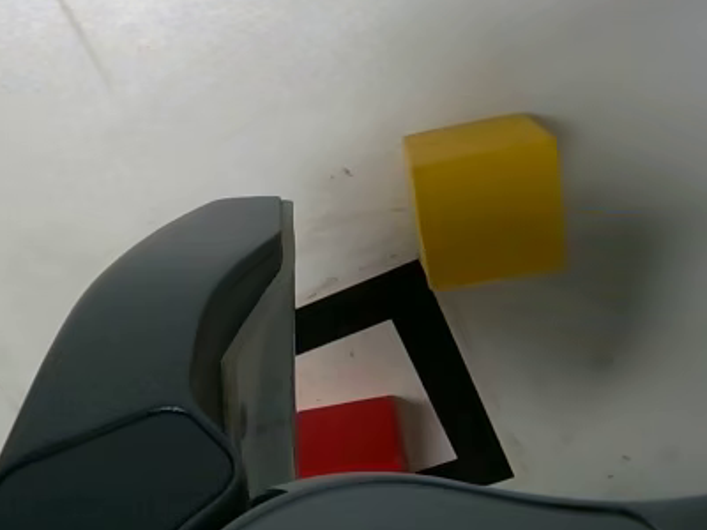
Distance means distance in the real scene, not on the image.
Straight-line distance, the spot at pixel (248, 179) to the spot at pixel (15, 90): 8.7cm.
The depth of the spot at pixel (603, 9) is 22.5cm.
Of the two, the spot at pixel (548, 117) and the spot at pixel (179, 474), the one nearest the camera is the spot at pixel (179, 474).
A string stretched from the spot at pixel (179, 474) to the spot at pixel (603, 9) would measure 20.9cm.
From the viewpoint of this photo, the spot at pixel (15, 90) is 22.9cm away.
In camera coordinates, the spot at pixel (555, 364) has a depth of 27.4cm.
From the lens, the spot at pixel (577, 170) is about 24.5cm away.
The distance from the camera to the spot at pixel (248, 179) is 24.4cm.
